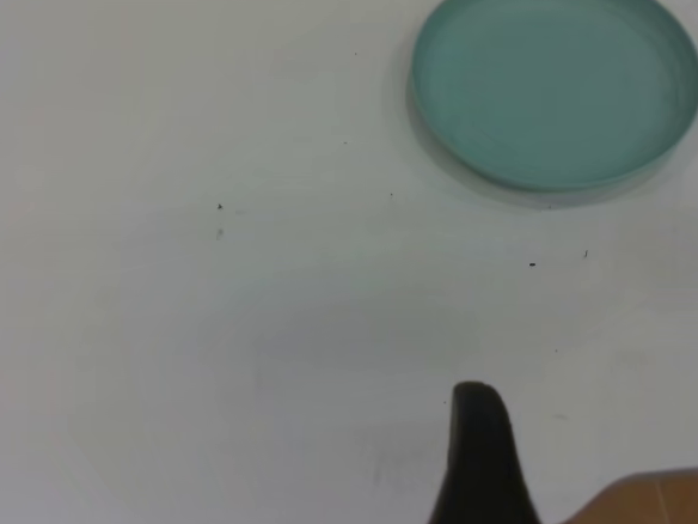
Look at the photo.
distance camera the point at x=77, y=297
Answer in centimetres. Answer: 48.1 centimetres.
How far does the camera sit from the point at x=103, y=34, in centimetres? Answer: 58.5 centimetres.
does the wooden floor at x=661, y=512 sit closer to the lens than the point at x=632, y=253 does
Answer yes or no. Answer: Yes.
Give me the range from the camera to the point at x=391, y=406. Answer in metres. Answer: 0.433 metres.
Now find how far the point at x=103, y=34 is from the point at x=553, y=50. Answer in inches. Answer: 13.7 inches.
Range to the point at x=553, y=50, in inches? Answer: 21.3 inches.
